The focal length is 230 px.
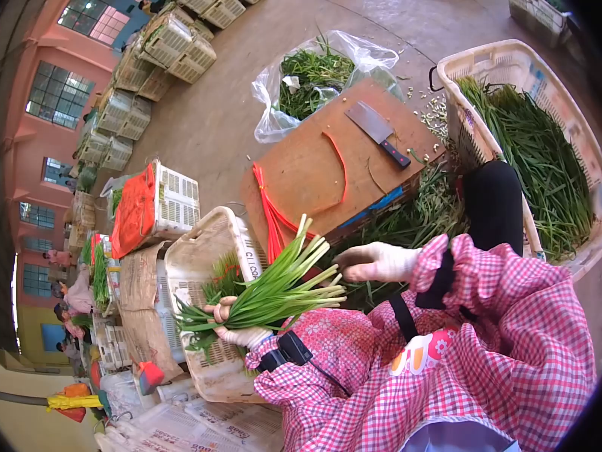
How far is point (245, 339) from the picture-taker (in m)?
0.419

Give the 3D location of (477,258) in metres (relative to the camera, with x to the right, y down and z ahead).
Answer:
(0.267, 0.050, 0.271)

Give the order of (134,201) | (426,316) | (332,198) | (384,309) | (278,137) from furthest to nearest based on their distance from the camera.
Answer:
(134,201) > (278,137) > (332,198) > (384,309) > (426,316)

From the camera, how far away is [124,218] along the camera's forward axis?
1.155 metres

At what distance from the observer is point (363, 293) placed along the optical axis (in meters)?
0.690

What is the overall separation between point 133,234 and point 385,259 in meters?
1.321

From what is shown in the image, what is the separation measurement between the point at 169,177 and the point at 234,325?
1.111m

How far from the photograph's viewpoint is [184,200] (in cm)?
125.2

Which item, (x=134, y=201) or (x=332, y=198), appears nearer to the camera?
(x=332, y=198)

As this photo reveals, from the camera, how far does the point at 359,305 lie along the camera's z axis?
27.83 inches

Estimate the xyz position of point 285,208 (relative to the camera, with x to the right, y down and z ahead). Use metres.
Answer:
(-0.048, -0.053, 0.705)

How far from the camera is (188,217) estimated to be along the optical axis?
1.254 m

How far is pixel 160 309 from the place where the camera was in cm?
97.9

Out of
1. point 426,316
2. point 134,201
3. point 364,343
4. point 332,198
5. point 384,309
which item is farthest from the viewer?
point 134,201

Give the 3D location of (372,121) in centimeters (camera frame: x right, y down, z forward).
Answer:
(21.1, -29.8, 59.9)

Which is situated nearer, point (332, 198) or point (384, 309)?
point (384, 309)

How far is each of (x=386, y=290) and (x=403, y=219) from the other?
8.70 inches

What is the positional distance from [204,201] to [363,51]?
1.220 metres

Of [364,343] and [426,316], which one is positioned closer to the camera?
[426,316]

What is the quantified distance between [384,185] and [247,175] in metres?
0.491

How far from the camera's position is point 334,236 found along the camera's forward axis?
0.789m

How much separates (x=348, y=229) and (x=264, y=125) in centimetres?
52.2

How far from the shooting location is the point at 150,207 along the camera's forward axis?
999 mm
